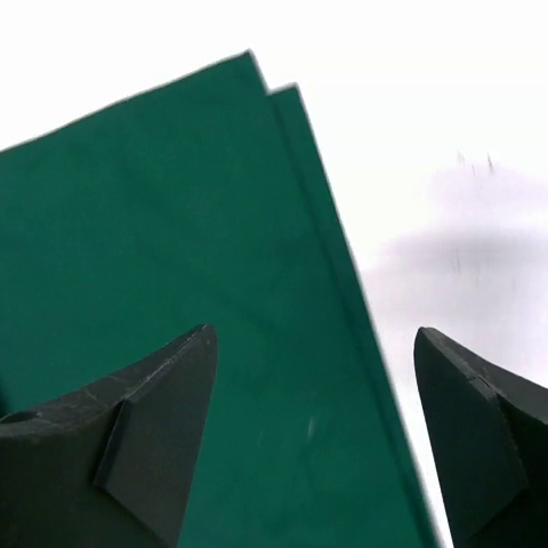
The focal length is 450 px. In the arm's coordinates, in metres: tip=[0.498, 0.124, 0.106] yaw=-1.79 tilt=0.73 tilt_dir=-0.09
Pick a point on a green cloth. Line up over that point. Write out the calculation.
Green cloth: at (174, 211)
Where the gripper would land: (329, 282)
Offset right in the image ~ -0.084 m
Offset up in the image ~ 0.038 m
Image right, in the arm's axes = (cos(yaw), sin(yaw)) = (cos(-1.79), sin(-1.79)) = (-0.217, -0.976)
Image up, in the arm's axes = (-sin(yaw), cos(yaw)) = (0.976, -0.217)
Move = offset right * image right + offset up * image up = -0.084 * (-0.217, -0.976) + 0.038 * (0.976, -0.217) = (0.055, 0.074) m
Goal = tip + move = (0.498, 0.124) + (0.055, 0.074) = (0.553, 0.198) m
Length of the move = sqrt(0.055**2 + 0.074**2) = 0.092 m
Lined up before moving (within 0.02 m)? 0.092 >= 0.02, so no
